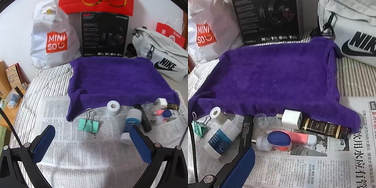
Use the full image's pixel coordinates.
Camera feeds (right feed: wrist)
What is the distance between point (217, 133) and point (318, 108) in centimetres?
18.7

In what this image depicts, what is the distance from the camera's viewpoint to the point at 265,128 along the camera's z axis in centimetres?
26.9

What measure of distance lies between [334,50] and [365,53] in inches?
3.07

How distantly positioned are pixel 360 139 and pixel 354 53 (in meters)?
0.22

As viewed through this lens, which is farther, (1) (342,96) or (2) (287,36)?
(2) (287,36)

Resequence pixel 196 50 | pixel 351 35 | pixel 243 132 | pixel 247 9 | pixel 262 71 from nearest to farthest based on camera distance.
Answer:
1. pixel 243 132
2. pixel 351 35
3. pixel 262 71
4. pixel 247 9
5. pixel 196 50

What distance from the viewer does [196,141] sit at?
28.7 cm

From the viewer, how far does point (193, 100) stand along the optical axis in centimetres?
31.4

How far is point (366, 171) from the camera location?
16.9 cm

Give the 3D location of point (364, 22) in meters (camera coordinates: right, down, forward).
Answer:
(0.176, -0.169, 0.267)

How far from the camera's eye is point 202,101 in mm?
315

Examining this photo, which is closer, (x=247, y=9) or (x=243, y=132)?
(x=243, y=132)

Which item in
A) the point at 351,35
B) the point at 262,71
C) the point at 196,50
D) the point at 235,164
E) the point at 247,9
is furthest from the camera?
the point at 196,50

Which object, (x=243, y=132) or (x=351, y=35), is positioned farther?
(x=351, y=35)

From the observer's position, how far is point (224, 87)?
378 mm

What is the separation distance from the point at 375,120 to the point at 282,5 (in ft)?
1.29

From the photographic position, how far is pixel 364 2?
264 mm

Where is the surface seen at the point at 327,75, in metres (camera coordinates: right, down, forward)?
(0.096, -0.040, 0.301)

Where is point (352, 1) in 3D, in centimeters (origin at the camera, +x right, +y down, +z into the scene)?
(15.1, -22.7, 27.2)

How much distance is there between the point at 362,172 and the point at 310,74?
0.24 metres

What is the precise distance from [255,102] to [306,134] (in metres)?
0.11

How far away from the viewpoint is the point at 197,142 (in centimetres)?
28.4

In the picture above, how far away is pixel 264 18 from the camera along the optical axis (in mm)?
430
